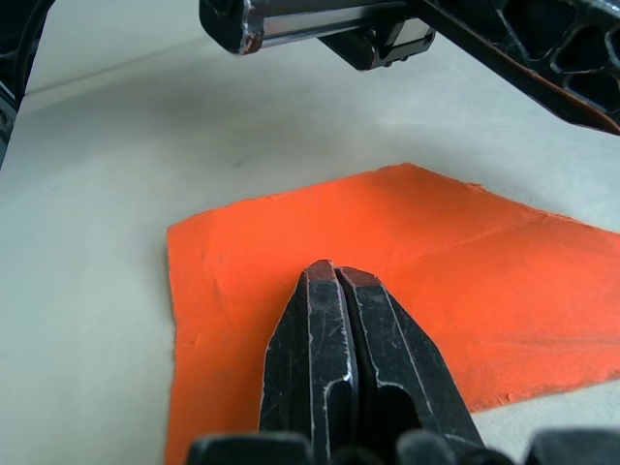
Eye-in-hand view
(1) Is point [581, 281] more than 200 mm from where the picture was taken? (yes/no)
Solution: no
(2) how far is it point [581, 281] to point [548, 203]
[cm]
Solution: Around 3 cm, point to point.
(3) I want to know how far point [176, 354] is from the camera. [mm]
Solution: 97 mm or so.
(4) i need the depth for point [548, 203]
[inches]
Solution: I'd estimate 4 in.
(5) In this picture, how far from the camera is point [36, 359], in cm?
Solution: I'd say 10 cm.
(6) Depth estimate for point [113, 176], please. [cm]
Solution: Somewhere near 15 cm.
